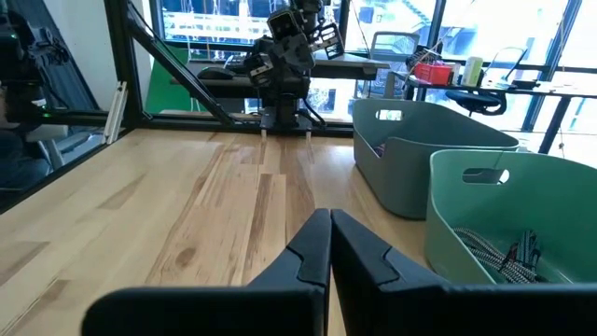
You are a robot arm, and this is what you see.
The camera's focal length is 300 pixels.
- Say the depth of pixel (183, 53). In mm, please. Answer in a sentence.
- In this image, the depth of pixel (183, 53) is roughly 3335 millimetres.
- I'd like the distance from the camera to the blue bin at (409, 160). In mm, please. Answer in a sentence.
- The blue bin at (409, 160) sits 377 millimetres from the camera.
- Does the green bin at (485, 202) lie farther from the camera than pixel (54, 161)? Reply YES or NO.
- NO
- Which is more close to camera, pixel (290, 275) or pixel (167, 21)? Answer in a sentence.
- Between pixel (167, 21) and pixel (290, 275), the nearer to the camera turns out to be pixel (290, 275).
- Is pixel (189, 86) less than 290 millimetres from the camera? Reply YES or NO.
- NO
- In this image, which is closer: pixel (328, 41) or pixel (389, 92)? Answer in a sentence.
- Of pixel (328, 41) and pixel (389, 92), the camera is closer to pixel (328, 41).
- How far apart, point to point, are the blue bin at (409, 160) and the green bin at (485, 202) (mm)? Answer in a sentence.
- Measured point to point, the blue bin at (409, 160) and the green bin at (485, 202) are 105 millimetres apart.
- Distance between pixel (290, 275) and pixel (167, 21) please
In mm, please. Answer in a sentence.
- Pixel (167, 21) lies at a distance from pixel (290, 275) of about 3927 millimetres.
